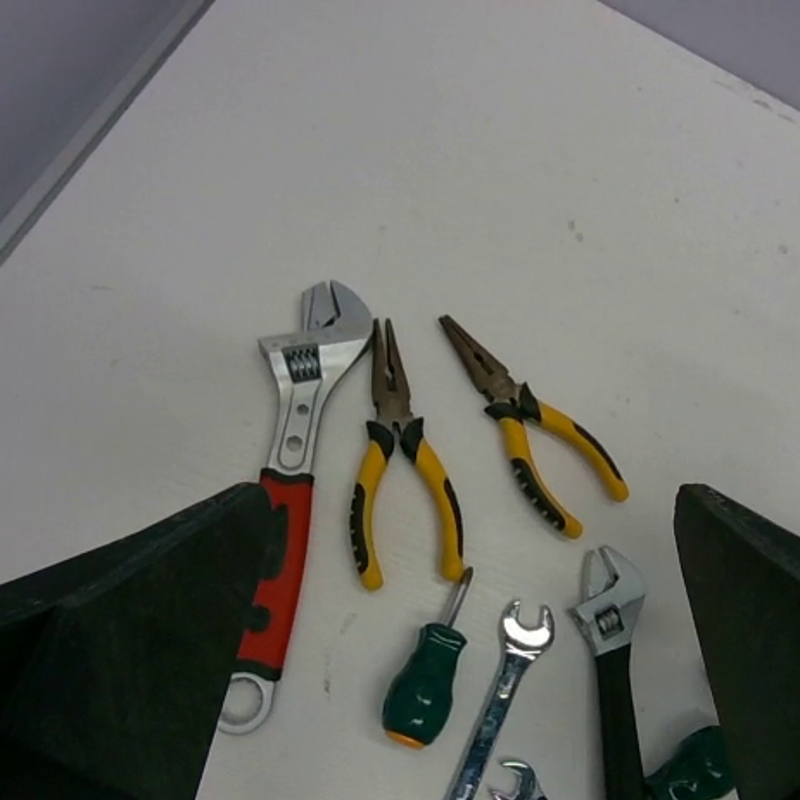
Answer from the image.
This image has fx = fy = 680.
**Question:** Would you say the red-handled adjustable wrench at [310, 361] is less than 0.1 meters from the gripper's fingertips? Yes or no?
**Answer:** no

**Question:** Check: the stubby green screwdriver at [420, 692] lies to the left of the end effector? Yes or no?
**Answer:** yes

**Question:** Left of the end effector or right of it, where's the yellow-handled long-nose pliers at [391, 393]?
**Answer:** left

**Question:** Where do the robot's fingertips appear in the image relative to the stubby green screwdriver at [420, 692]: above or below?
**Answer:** above

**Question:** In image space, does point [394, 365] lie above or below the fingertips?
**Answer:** above

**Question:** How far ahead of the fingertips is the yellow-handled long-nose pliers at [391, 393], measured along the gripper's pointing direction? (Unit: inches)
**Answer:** 7.4

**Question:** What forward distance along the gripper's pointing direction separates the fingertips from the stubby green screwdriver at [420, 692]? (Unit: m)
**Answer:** 0.026

